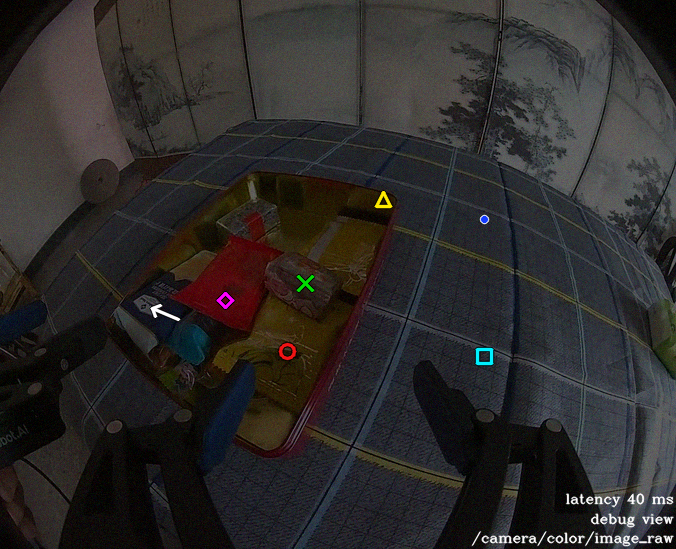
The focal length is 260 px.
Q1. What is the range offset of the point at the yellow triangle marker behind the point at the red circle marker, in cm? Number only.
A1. 8.0

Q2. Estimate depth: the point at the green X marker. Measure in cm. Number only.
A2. 17.2

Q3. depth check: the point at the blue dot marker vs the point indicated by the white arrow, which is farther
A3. point at the blue dot marker

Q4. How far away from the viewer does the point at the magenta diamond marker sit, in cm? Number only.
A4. 16.8

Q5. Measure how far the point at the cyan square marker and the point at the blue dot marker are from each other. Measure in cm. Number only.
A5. 20.0

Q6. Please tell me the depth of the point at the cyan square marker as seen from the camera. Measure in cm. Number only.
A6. 18.2

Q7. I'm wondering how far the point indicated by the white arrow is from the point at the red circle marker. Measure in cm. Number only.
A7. 11.1

